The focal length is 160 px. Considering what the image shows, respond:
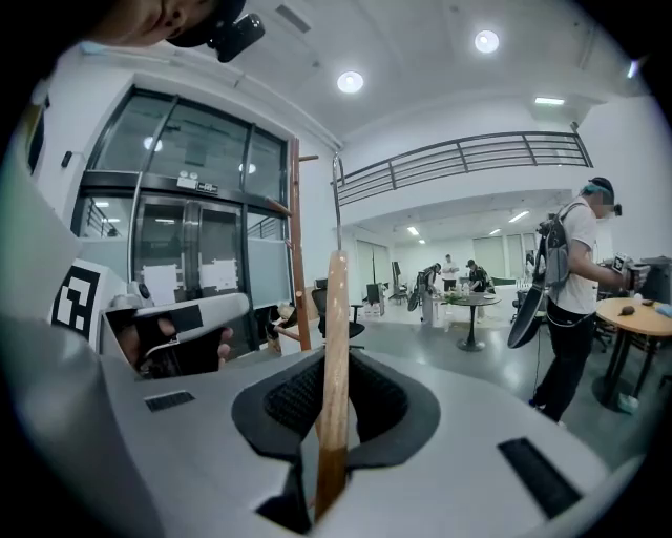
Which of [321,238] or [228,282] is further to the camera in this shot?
[321,238]

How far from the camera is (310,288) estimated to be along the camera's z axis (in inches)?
130.19

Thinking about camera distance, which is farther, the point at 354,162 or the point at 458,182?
the point at 354,162

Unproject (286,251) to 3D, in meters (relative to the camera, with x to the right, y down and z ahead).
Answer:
(-1.154, -0.400, 3.304)

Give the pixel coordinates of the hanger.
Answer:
[333, 346]

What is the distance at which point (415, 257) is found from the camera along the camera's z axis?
721.5 cm

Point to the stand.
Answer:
(299, 242)

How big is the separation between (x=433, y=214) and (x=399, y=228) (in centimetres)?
130.6

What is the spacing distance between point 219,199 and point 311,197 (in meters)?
1.980

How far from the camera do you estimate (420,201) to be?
286.4 centimetres

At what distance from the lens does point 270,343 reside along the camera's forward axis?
99.74 inches

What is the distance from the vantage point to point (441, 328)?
9.668ft

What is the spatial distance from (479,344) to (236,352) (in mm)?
3967

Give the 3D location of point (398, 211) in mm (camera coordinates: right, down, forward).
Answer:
(1269, -1266, 3203)

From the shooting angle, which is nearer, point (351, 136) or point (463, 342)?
point (463, 342)

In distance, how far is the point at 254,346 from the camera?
2.482 metres

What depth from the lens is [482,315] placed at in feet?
9.255

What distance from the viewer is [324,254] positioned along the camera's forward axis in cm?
377.0

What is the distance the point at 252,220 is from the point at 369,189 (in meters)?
2.698
